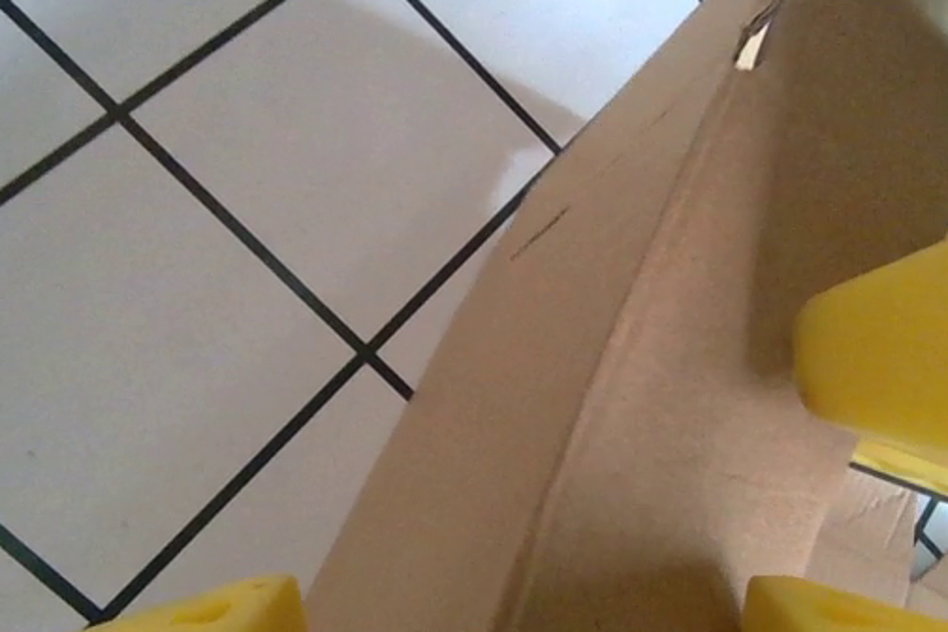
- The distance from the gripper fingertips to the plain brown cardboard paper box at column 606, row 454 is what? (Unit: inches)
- Estimated at 1.0in.
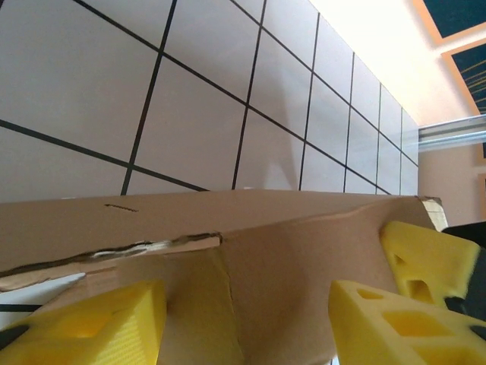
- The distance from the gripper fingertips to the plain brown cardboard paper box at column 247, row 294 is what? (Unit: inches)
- Estimated at 0.4in.
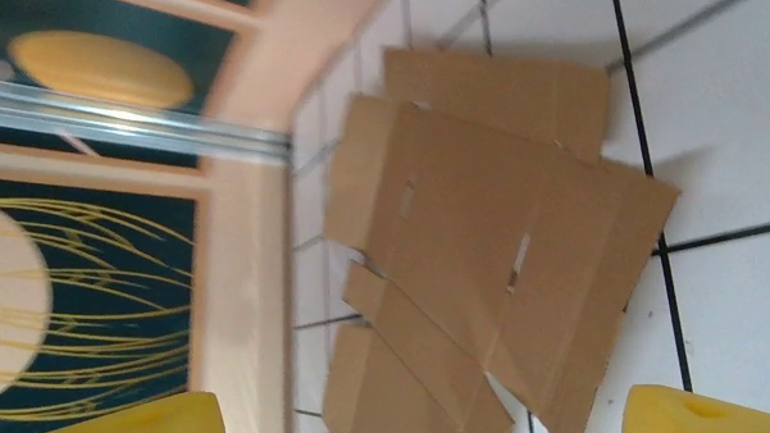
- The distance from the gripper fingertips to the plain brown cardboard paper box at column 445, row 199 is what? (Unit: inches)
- Estimated at 11.7in.
